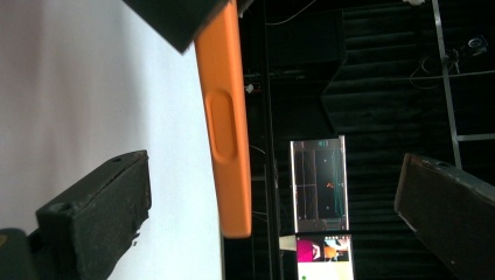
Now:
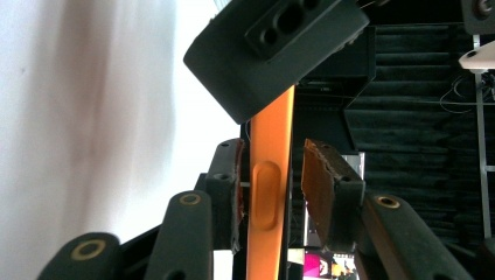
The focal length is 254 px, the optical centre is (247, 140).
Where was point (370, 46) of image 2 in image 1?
[339, 30]
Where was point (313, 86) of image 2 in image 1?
[289, 76]
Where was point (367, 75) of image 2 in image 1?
[338, 58]
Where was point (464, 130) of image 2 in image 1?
[434, 104]
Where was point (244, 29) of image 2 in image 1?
moved
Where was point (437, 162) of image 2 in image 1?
[413, 138]
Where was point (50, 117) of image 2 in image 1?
out of view
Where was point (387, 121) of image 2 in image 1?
[362, 103]
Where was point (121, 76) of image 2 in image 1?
[58, 48]
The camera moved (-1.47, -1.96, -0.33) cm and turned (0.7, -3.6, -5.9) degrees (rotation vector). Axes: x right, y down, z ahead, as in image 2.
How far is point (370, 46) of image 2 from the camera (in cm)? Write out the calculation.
Same point in image 1: (339, 30)
Lens distortion: small
Without the rotation = (339, 30) rotated by (-0.7, 3.6, 5.9) degrees = (368, 42)
Parallax in y = 42 - 46 = -4 px, too small to triangulate
Depth ≈ 129.6 cm
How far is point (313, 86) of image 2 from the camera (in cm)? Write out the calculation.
Same point in image 1: (289, 76)
Lens distortion: small
Without the rotation = (289, 76) rotated by (-0.7, 3.6, 5.9) degrees = (312, 84)
Parallax in y = 84 - 86 = -2 px, too small to triangulate
Depth ≈ 175.9 cm
